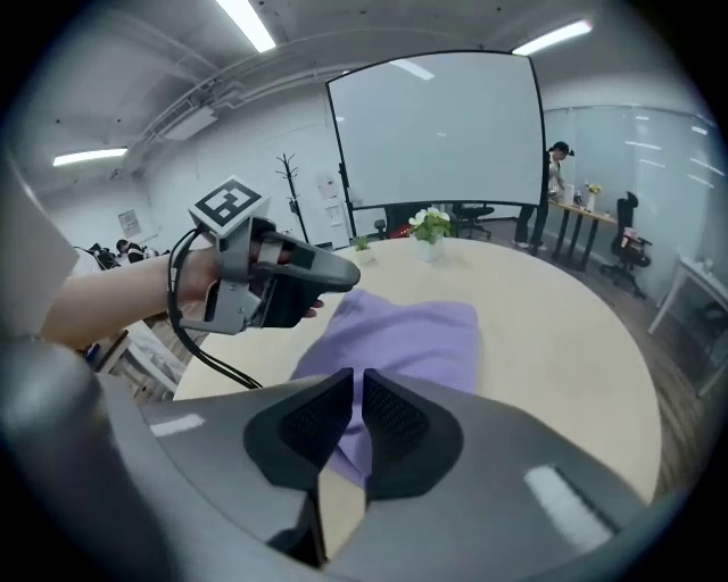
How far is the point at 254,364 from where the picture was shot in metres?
0.271

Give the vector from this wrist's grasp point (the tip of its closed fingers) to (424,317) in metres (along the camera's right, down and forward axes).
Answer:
(0.105, -0.005, 0.147)

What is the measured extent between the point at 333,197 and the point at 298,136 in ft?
3.810

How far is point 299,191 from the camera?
8.284ft

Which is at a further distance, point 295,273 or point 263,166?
point 263,166

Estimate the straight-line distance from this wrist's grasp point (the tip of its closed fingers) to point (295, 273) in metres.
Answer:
0.106

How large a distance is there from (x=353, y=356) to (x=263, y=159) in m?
3.356

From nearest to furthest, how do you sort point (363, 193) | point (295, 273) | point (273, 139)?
point (295, 273)
point (363, 193)
point (273, 139)

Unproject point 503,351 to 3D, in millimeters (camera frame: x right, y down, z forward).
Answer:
(216, 99, 208)

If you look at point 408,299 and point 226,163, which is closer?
point 408,299

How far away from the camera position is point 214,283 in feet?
0.454

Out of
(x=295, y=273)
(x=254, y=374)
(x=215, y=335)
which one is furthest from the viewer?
(x=215, y=335)

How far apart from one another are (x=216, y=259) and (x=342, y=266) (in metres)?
0.130

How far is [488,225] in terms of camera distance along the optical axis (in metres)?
2.858

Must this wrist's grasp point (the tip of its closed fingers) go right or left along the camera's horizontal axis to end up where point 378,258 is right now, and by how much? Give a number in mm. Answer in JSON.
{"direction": "right", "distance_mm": 64}

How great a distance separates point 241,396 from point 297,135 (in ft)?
10.861

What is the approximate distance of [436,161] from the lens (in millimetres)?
778

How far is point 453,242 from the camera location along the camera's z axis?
58.2cm

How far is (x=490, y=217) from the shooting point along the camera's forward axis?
291.7 centimetres

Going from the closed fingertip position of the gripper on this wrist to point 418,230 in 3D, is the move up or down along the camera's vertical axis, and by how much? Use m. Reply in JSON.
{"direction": "up", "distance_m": 0.207}

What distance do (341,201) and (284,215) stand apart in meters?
1.007

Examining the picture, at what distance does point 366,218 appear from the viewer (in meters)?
2.880

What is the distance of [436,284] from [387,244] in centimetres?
32.4

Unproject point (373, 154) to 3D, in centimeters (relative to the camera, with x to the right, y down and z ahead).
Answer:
(7.6, -78.3, 86.9)

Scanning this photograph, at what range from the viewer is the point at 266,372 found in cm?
25.5

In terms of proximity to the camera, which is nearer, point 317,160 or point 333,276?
point 333,276

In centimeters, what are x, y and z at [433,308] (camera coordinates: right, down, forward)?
(11.5, 3.5, 25.8)
